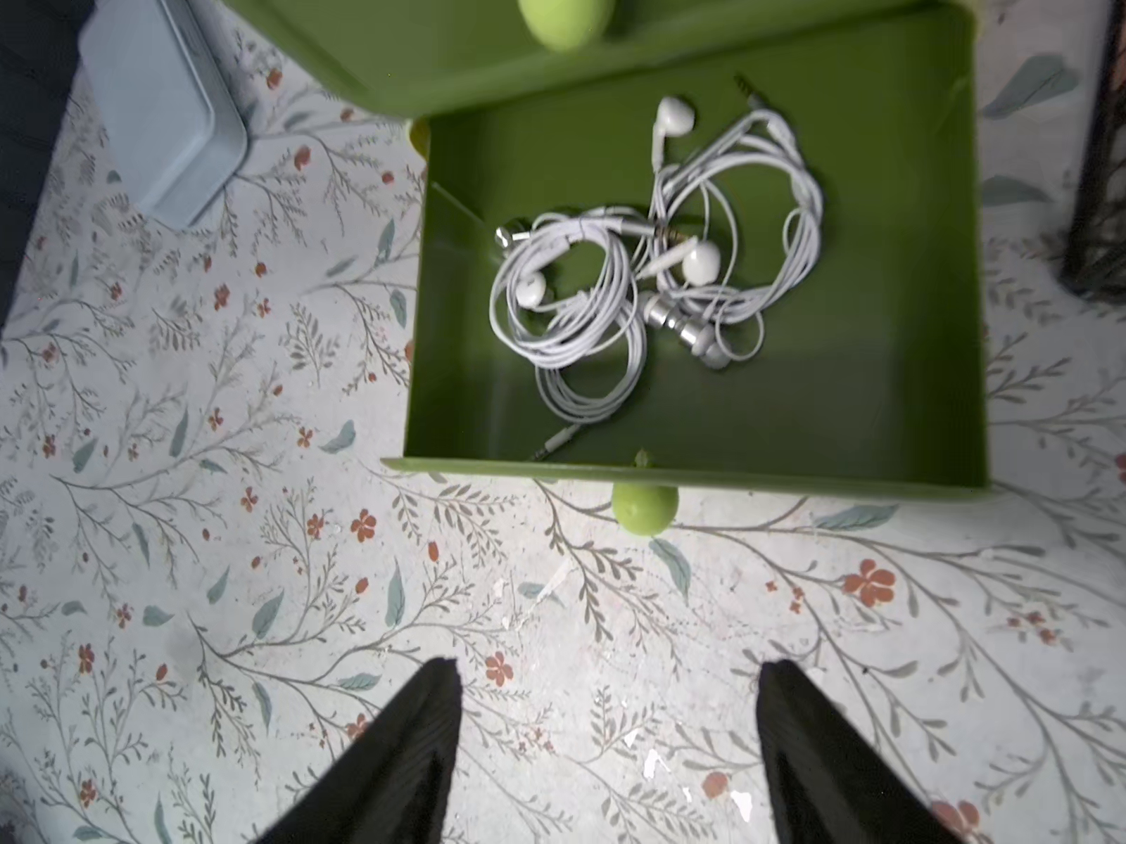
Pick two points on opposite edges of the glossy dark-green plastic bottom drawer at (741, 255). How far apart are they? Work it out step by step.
Real span ≈ 20.0 cm
Edges: (420, 266), (976, 248)
Span in the image = sqrt((976 - 420)^2 + (266 - 248)^2) = 556 px
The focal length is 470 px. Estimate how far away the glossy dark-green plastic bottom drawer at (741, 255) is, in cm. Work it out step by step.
Depth = focal length * real span / span in the image = 470 * 20.0 / 556 = 16.9 cm
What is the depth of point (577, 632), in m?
0.211
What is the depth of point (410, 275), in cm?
27.2
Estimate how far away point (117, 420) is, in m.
0.351
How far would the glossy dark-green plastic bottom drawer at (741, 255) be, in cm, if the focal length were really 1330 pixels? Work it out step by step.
Depth = focal length * real span / span in the image = 1330 * 20.0 / 556 = 47.8 cm
